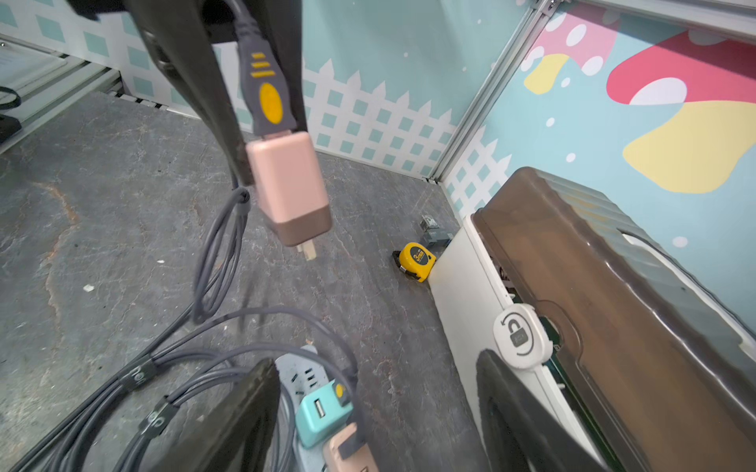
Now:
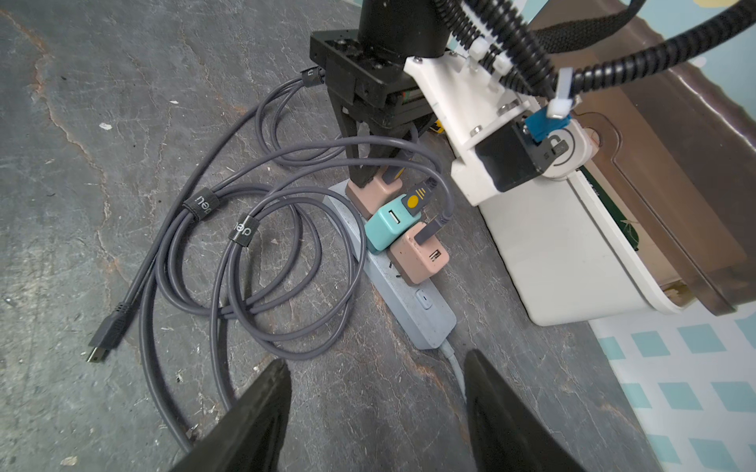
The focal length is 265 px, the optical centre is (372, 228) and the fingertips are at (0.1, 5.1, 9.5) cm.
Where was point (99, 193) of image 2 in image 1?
[47, 359]
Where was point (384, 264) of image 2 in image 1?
[317, 466]
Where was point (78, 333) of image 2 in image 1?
out of view
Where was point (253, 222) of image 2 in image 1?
[170, 409]
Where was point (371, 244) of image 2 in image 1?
[300, 436]
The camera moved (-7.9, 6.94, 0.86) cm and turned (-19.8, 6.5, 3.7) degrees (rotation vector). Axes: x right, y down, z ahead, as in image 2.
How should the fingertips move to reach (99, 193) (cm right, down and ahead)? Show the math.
In image 1: (47, 359)
Lens distortion: small, but non-square pixels can throw off triangulation
Depth ~ 20.3 cm
Right of the camera ~ -21.0 cm
Down from the camera ~ -2.5 cm
From the fingertips = (right, down, depth) - fingertips = (-21.0, -2.5, 20.3) - (0.1, 5.1, 9.5) = (-21.1, -7.6, 10.8) cm
If I closed now, would that point be between the fingertips? no
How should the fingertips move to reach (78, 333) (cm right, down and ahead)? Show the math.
In image 1: out of view, so can't triangulate
Depth ~ 16.7 cm
Right of the camera ~ -18.6 cm
Down from the camera ~ 6.2 cm
From the fingertips = (right, down, depth) - fingertips = (-18.6, 6.2, 16.7) - (0.1, 5.1, 9.5) = (-18.7, 1.1, 7.2) cm
If I closed now, would that point be between the fingertips? no
